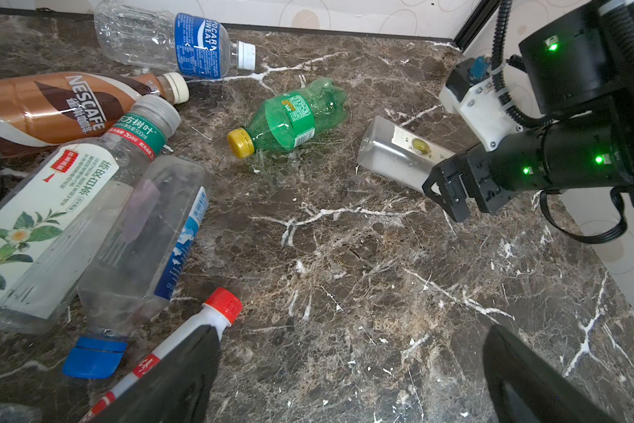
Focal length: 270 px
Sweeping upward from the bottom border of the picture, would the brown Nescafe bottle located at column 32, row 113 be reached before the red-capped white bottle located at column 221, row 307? no
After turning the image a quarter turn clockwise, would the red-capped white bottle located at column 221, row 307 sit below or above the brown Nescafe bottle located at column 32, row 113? below
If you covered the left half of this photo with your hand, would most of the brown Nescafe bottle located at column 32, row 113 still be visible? no
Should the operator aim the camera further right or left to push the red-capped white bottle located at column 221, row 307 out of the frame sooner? right
